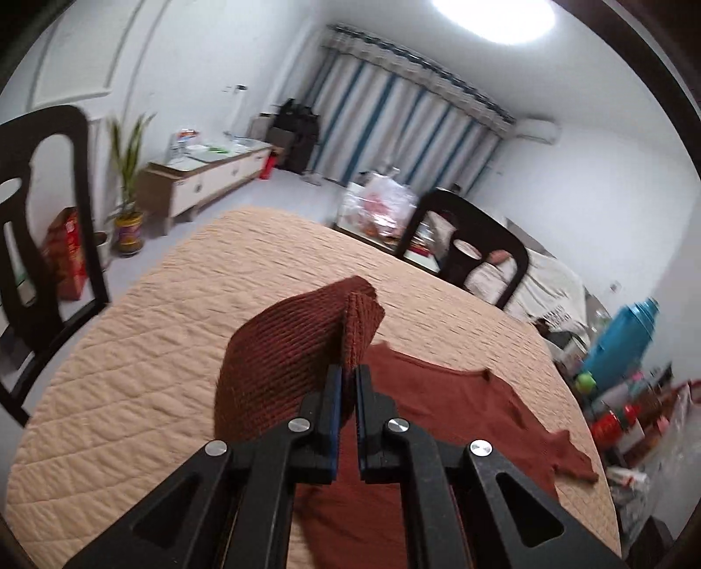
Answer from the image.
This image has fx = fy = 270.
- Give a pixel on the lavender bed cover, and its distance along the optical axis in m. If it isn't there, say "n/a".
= n/a
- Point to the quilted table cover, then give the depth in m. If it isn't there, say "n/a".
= (145, 359), 0.17m
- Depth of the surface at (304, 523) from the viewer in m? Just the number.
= 0.13
